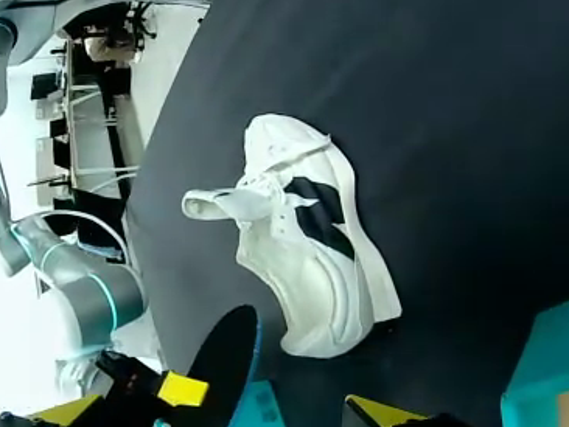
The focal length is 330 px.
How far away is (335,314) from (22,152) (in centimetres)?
430.8

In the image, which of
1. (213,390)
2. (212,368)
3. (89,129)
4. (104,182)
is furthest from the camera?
(89,129)

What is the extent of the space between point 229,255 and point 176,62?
244.8 cm

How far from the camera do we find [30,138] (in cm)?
318.4

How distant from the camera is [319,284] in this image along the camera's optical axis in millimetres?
294

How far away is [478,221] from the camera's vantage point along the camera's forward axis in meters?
0.252

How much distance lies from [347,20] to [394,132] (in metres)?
0.148

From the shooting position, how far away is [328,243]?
0.982ft

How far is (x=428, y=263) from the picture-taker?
0.956ft

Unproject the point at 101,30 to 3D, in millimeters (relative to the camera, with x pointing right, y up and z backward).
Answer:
(-1696, 1995, -2608)

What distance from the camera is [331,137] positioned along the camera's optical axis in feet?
1.226

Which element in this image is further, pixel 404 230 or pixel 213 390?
pixel 404 230

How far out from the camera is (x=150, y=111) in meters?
2.969

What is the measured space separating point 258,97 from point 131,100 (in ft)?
12.019

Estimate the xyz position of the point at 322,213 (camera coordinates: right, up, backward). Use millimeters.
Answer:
(37, 1, -318)

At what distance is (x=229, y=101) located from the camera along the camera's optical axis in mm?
526

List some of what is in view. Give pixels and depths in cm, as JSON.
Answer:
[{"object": "shoe", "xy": [307, 247], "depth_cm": 28.9}]

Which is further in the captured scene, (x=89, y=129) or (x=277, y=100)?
(x=89, y=129)
